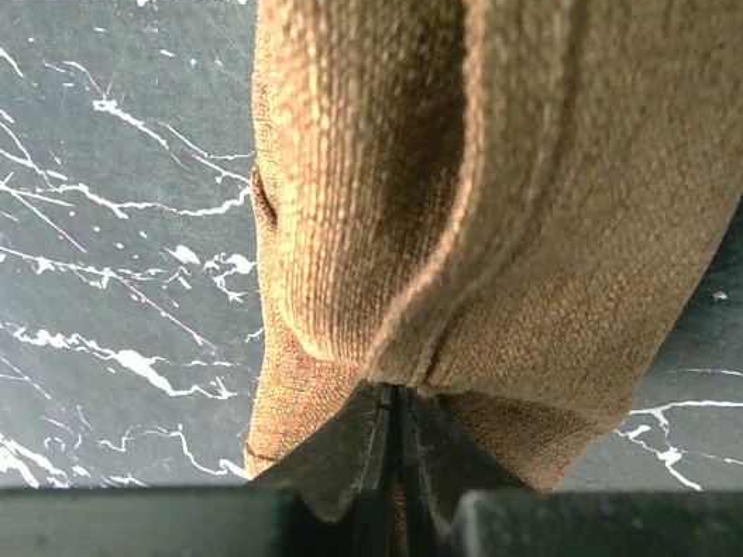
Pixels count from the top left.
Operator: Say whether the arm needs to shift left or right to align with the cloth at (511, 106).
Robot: My answer: right.
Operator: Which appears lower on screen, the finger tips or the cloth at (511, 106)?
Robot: The finger tips are lower in the 2D image.
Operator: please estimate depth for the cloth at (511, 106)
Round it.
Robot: Depth: 9 cm.
